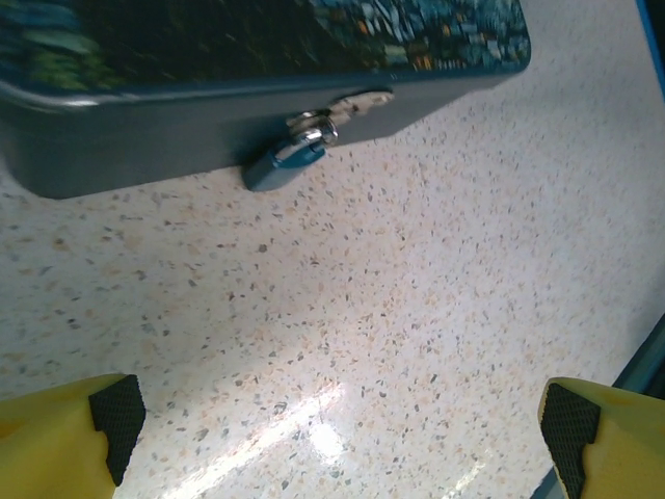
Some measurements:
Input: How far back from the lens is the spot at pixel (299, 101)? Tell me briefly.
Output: 3.8 inches, roughly.
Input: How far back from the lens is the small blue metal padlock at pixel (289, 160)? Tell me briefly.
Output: 5.6 inches, roughly.
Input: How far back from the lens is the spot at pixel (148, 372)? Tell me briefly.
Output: 5.2 inches, roughly.
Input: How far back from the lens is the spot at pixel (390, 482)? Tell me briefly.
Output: 7.1 inches, roughly.
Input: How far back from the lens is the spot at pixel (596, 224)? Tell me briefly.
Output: 13.0 inches, roughly.
